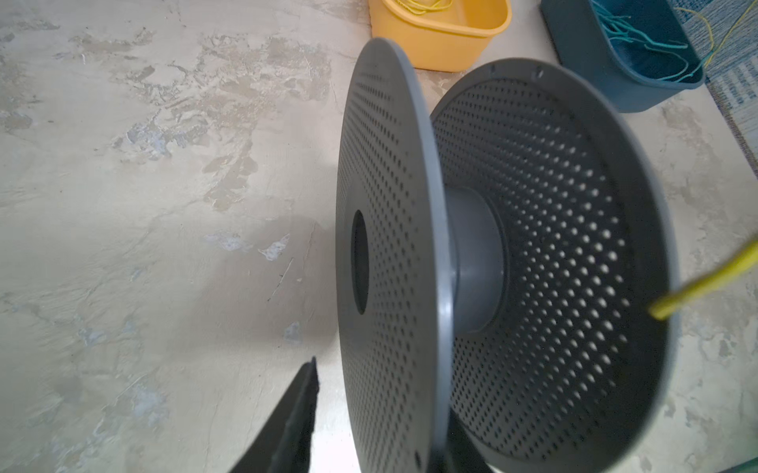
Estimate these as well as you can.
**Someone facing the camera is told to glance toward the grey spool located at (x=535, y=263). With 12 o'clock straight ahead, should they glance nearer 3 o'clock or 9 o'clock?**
9 o'clock

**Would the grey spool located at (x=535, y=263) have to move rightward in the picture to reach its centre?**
no

